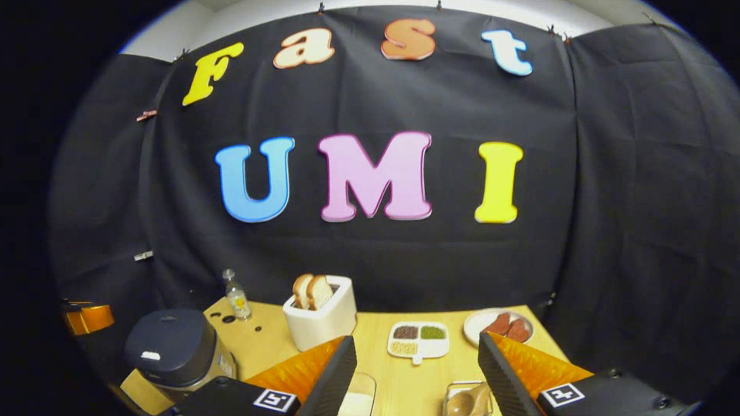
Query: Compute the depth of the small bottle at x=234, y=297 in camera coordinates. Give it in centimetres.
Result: About 65.7 cm.
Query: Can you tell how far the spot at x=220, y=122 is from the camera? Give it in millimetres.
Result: About 743 mm.
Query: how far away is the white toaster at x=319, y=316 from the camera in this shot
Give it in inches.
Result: About 19.4 in.
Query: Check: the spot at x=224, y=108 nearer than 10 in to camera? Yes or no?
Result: No.
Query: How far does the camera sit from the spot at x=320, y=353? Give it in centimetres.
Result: About 11.0 cm.
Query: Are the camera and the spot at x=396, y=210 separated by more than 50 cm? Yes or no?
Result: Yes.
